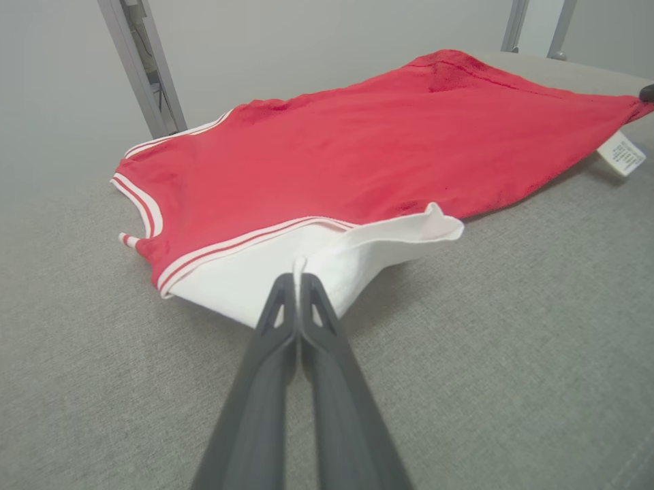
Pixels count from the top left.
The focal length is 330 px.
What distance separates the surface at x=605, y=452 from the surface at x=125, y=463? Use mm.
209 mm
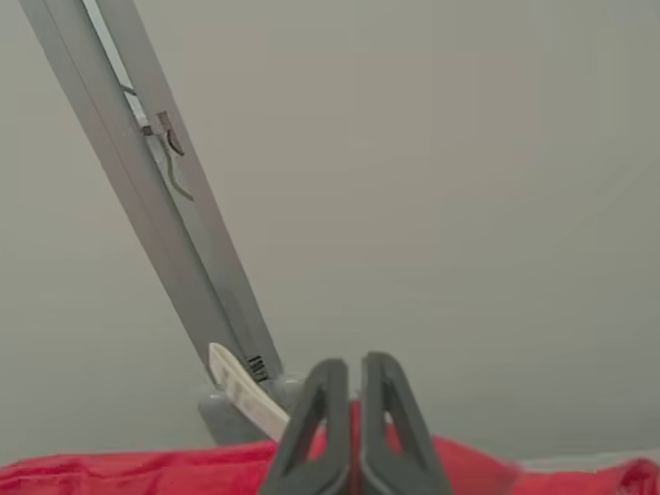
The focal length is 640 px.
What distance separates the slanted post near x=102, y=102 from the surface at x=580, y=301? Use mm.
386 mm
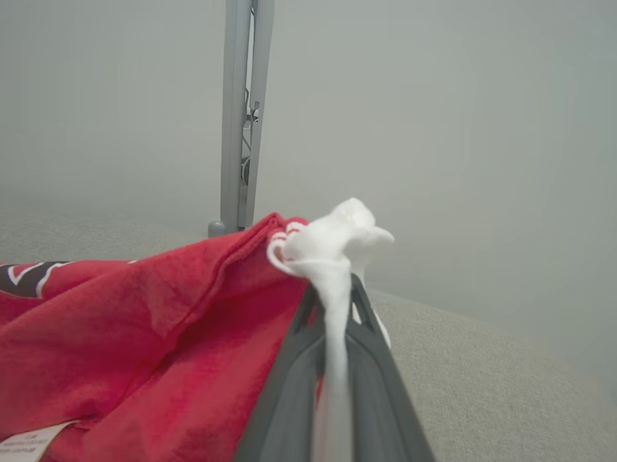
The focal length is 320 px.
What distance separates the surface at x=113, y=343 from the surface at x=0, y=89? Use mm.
888 mm
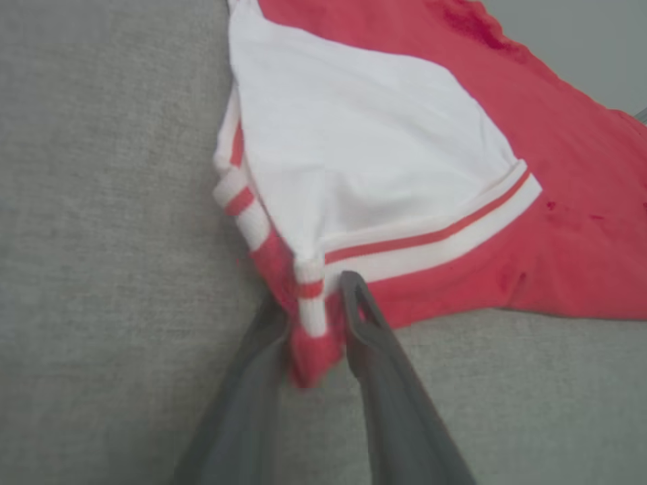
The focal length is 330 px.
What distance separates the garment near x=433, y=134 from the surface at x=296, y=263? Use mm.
87 mm
